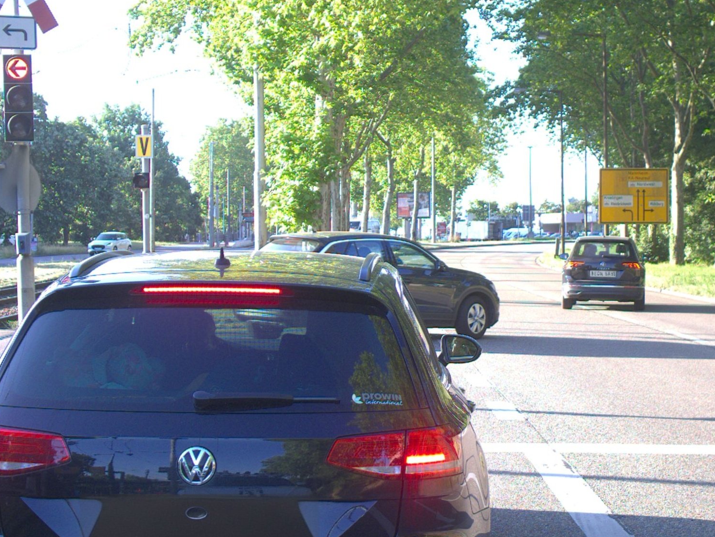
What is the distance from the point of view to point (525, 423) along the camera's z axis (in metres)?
13.5

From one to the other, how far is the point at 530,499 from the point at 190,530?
5057 millimetres

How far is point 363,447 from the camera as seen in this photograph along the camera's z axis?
4.77 meters

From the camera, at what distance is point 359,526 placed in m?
4.74

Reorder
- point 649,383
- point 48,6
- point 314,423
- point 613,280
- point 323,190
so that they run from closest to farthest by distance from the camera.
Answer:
point 314,423
point 48,6
point 649,383
point 613,280
point 323,190

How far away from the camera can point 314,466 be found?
4724 millimetres

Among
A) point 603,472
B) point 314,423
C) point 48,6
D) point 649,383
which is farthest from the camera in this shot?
point 649,383

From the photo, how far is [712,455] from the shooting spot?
11.7 meters

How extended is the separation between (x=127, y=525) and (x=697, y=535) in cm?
456

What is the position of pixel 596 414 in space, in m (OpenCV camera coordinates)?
(2.07, 1.26, 14.29)

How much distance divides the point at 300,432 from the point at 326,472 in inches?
5.4

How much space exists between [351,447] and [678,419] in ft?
31.3

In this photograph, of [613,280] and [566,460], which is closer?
[566,460]

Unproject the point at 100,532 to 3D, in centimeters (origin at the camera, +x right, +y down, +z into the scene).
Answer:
(-74, 75, 473)

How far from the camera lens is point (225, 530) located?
189 inches

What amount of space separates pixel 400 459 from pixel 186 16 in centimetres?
5887

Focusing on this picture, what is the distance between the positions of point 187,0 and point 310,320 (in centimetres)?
5839

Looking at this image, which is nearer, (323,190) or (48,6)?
(48,6)

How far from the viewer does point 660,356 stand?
21.2 m

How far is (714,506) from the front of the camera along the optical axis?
31.0 feet

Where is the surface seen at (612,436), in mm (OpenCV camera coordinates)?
(1954, 1270, 12592)

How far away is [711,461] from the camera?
11.4 meters
